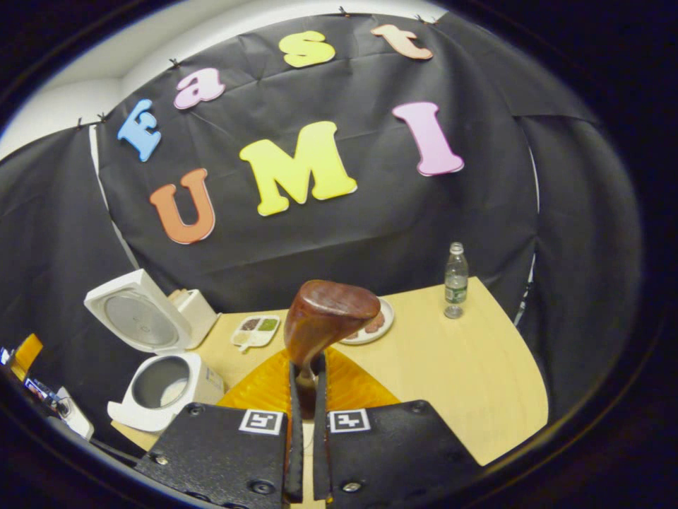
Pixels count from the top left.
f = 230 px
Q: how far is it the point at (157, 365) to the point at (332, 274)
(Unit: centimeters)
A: Best guess: 66.9 centimeters.
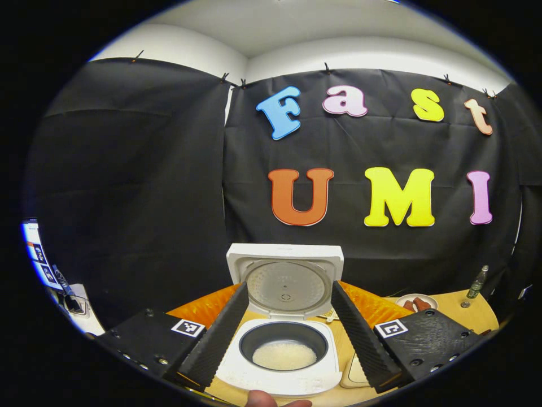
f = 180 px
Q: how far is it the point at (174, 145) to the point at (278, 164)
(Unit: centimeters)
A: Best guess: 54.6 centimeters.
